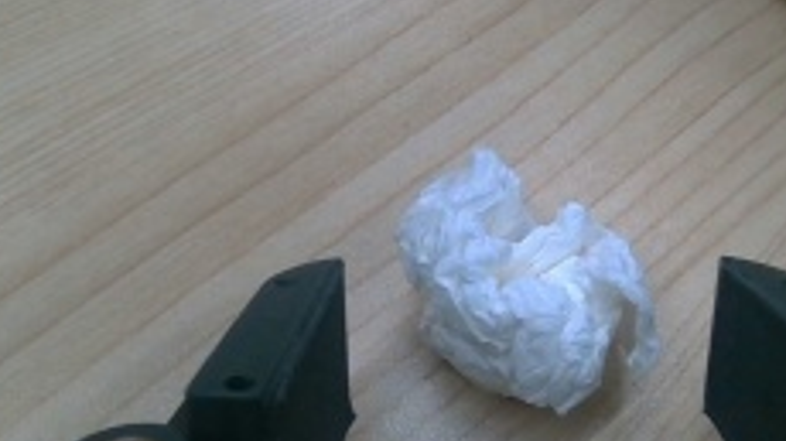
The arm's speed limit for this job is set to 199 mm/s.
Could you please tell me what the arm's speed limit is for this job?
The arm's speed limit is 199 mm/s.
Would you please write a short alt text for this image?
Crumpled white wad between open dark gripper fingers on a wood-grain surface.
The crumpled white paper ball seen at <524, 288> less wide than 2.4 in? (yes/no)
yes
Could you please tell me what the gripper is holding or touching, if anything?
Nothing; the fingers are open
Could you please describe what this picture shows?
A crumpled white wad of what looks like tissue or paper lies on a light wood-grain surface between two dark gripper fingers.
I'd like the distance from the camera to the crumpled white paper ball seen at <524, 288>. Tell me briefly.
It's roughly 3.5 in from the lens.
